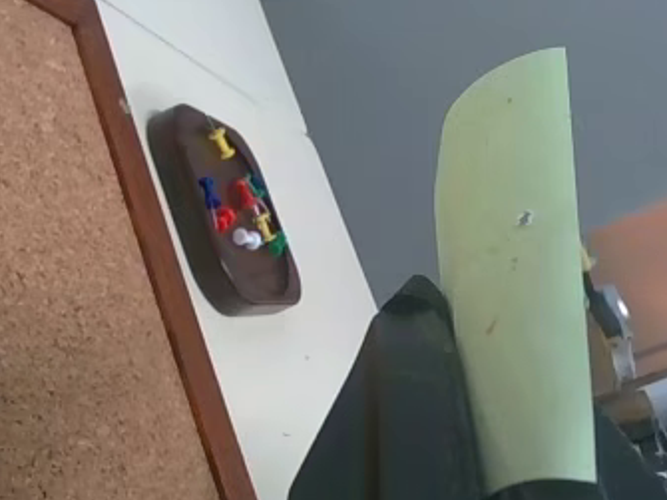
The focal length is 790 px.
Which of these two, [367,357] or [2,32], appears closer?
[367,357]

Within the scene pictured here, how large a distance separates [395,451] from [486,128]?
1.53 inches

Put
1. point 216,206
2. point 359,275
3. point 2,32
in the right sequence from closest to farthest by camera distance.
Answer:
point 2,32 → point 216,206 → point 359,275

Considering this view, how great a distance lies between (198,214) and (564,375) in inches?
9.64

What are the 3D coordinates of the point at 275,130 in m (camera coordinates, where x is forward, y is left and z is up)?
(0.500, 0.036, 0.075)

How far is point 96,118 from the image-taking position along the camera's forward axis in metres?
0.25

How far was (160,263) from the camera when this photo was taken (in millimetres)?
246

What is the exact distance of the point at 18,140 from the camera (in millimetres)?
202

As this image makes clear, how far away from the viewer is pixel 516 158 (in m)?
0.08

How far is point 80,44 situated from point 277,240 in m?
0.12

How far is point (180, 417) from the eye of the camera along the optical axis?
22.2 cm

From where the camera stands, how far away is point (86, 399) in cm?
18.4

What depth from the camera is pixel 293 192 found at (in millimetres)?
478

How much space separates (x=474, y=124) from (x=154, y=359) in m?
0.15

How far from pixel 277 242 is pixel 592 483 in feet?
0.94

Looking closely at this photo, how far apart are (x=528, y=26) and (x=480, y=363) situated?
63.2 centimetres

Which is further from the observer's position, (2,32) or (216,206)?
(216,206)

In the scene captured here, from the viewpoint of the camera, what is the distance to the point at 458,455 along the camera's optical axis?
6.5cm

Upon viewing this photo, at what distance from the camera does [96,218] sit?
223 mm

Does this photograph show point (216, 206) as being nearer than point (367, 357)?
No

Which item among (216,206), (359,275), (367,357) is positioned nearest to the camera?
(367,357)

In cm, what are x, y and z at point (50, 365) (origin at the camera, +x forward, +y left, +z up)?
(17.7, 6.2, -2.6)

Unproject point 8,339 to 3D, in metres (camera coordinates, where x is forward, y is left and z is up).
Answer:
(0.168, 0.068, -0.019)
